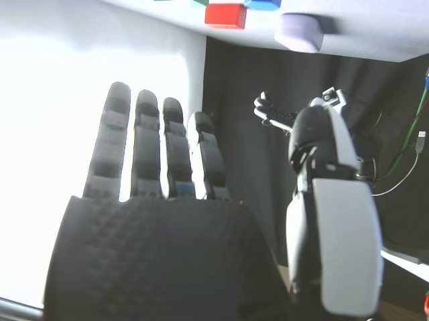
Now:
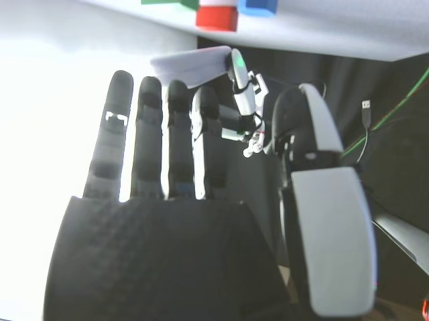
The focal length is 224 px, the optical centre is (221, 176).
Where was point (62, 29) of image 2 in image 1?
[78, 27]
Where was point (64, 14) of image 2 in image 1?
[80, 13]
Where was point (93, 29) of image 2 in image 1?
[107, 28]
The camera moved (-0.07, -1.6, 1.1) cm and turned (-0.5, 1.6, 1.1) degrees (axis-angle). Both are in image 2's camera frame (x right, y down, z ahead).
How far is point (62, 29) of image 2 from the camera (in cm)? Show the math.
In image 1: (78, 27)
Lens distortion: too large to triangulate
Depth by eye ≈ 45.6 cm
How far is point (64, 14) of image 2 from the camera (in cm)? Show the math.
In image 1: (80, 13)
Lens distortion: too large to triangulate
Depth by eye ≈ 44.6 cm
